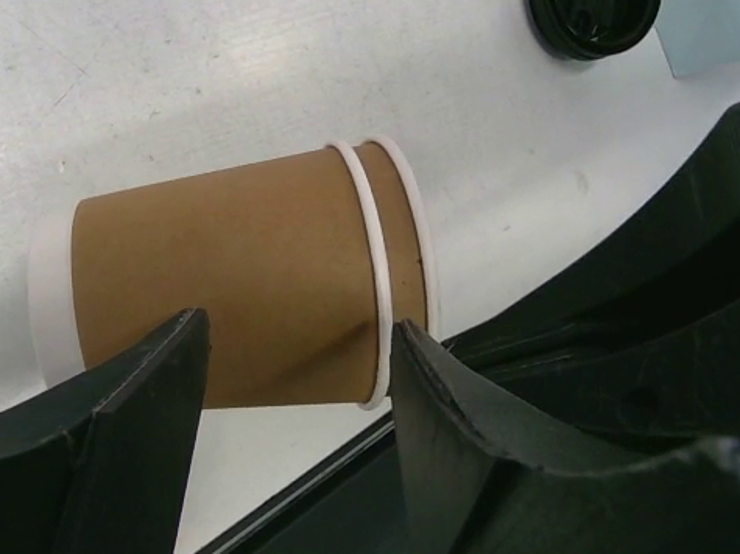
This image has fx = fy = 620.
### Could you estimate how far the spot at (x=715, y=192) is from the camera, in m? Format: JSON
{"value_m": 0.119}

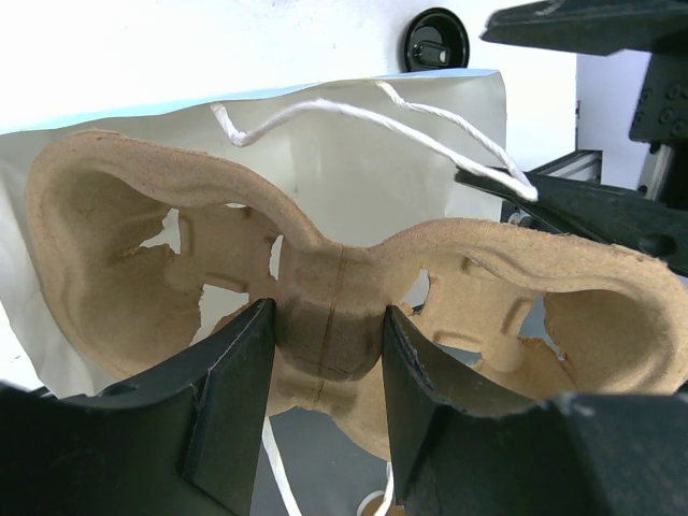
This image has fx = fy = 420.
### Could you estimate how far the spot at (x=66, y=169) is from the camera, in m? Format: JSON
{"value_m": 0.131}

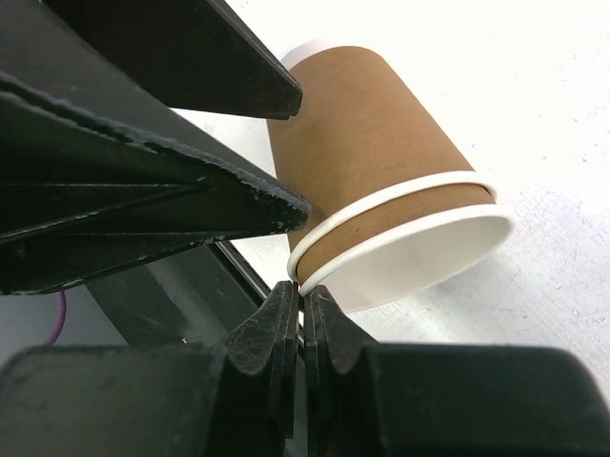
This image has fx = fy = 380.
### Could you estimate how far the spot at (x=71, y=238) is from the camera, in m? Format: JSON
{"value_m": 0.094}

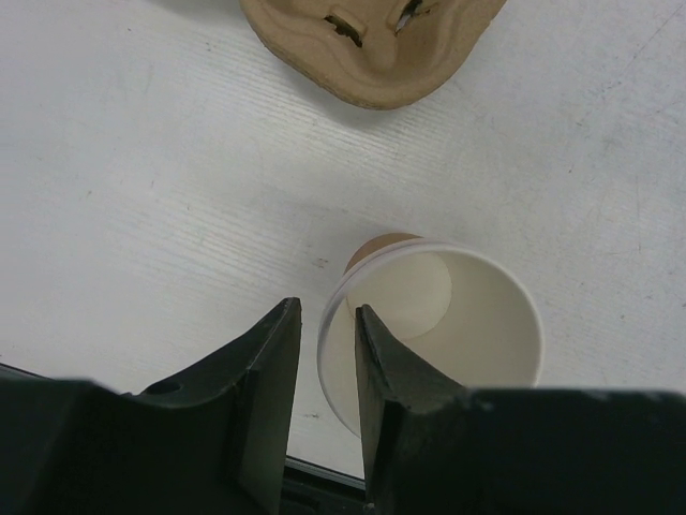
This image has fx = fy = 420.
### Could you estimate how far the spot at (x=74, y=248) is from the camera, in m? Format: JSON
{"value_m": 0.256}

